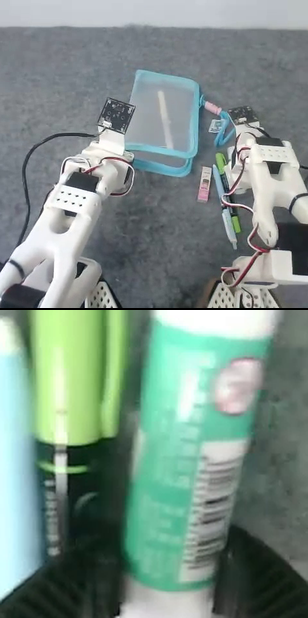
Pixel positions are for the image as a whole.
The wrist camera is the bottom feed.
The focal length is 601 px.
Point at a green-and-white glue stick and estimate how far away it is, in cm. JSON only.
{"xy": [203, 414], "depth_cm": 10.2}
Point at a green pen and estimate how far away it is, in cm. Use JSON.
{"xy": [73, 334], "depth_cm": 10.2}
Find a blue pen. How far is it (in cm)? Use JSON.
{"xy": [7, 468], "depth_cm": 11.1}
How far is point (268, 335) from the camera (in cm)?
10.1
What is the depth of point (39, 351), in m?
0.105
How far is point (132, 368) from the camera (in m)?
0.114
